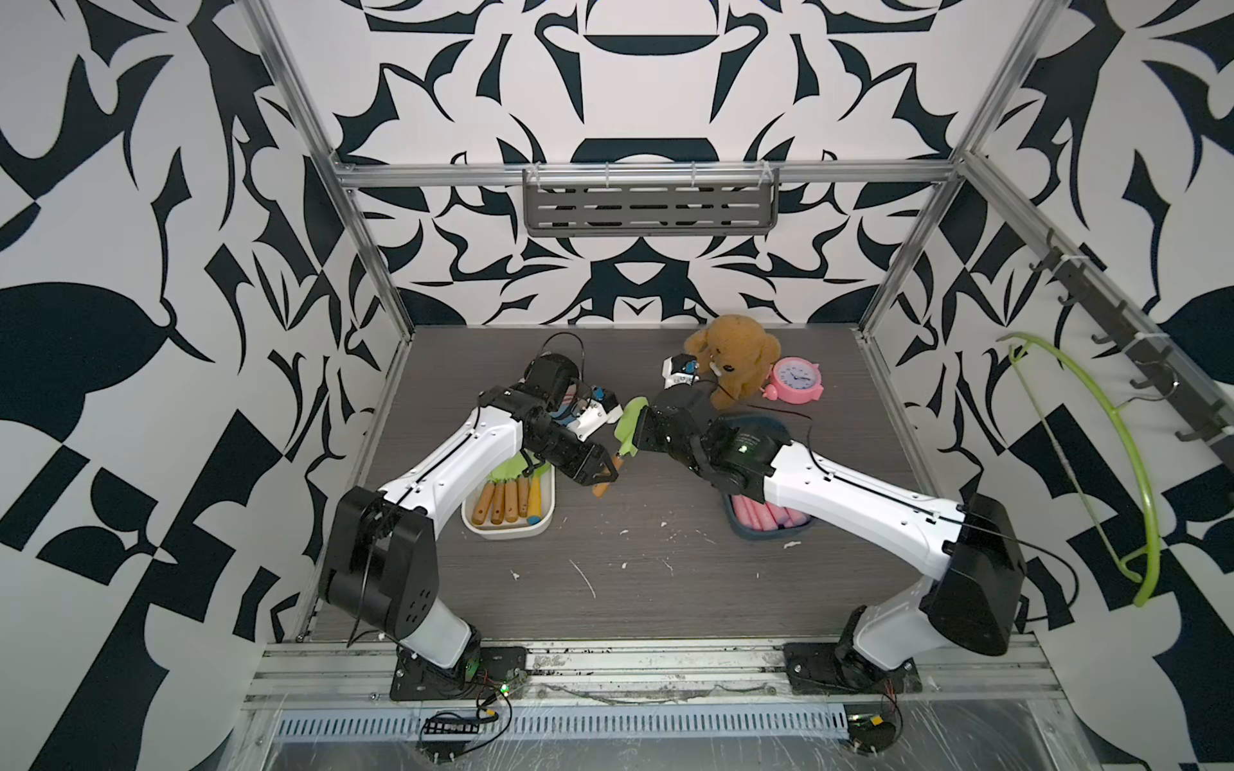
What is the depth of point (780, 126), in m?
0.89
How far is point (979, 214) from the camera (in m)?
0.88
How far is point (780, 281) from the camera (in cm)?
118.3
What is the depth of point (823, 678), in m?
0.74
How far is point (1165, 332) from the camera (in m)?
0.60
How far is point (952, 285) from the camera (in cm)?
97.7
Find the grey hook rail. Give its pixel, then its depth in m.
(1208, 419), 0.514 m
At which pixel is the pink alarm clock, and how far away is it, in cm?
(792, 380), 110.1 cm
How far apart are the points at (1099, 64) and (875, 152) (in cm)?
31.5
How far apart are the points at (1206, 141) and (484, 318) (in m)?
1.24
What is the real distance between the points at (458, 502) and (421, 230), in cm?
76.4
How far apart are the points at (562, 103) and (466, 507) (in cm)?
73.4
